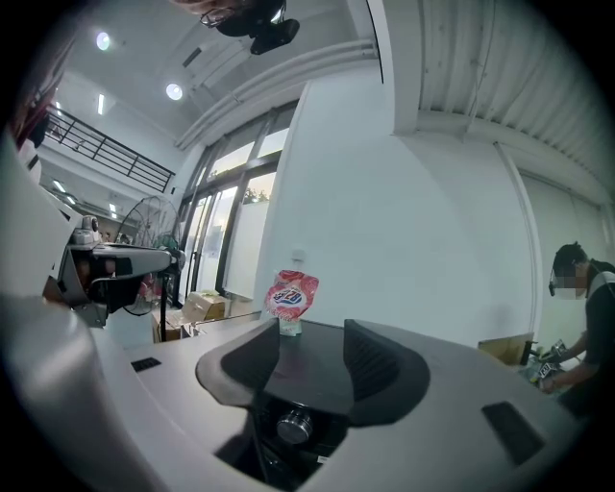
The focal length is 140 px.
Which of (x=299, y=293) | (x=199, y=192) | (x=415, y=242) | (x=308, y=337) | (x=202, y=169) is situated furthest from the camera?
(x=202, y=169)

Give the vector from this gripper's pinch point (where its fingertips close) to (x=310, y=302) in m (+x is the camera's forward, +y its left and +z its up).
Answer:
(0.478, -0.010, -0.171)

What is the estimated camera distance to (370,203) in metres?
1.029

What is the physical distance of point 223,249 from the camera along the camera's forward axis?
6.752ft

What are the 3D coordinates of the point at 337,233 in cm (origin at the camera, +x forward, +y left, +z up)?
(107.6, -20.7, 10.6)

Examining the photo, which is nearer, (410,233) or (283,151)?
(410,233)

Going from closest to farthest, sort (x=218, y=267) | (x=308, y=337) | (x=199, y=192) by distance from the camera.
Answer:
(x=308, y=337)
(x=218, y=267)
(x=199, y=192)

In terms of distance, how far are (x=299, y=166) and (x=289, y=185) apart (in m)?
0.239

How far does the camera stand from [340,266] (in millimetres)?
1017

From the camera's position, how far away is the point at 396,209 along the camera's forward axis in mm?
946

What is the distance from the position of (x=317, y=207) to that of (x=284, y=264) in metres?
0.553

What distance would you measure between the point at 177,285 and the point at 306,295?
11.879ft

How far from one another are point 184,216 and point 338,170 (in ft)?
13.795

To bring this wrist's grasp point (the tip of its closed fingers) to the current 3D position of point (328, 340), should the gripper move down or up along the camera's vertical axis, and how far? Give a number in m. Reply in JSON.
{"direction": "down", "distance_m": 0.298}

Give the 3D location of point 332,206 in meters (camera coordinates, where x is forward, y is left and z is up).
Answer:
(1.141, -0.176, 0.339)

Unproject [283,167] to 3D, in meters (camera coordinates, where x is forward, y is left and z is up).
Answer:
(1.449, 0.283, 0.872)

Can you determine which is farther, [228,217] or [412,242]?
[228,217]

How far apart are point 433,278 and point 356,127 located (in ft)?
5.129

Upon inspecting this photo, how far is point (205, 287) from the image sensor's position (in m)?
2.160

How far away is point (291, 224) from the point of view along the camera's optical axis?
4.117 feet

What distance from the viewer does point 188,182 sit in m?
3.496

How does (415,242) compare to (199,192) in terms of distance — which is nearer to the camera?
(415,242)

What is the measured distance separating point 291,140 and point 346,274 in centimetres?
165.4

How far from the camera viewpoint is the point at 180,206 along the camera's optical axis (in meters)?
3.366

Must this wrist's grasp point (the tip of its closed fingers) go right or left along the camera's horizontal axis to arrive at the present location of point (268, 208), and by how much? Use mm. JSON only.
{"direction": "left", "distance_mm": 403}

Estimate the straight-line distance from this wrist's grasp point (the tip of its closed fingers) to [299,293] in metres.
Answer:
0.512

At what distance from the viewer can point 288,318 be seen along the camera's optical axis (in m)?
0.511
